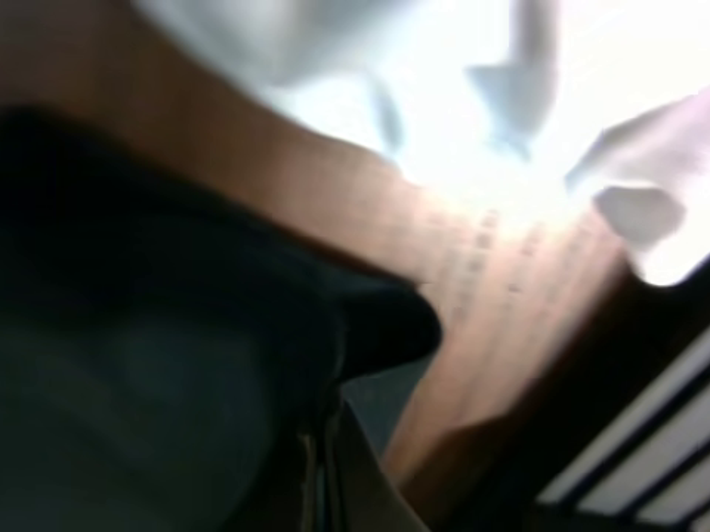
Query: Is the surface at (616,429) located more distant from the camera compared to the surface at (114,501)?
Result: No
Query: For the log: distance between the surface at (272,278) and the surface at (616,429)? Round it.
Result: 9 centimetres
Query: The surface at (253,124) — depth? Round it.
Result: 9 centimetres
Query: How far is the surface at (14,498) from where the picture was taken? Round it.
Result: 15 centimetres
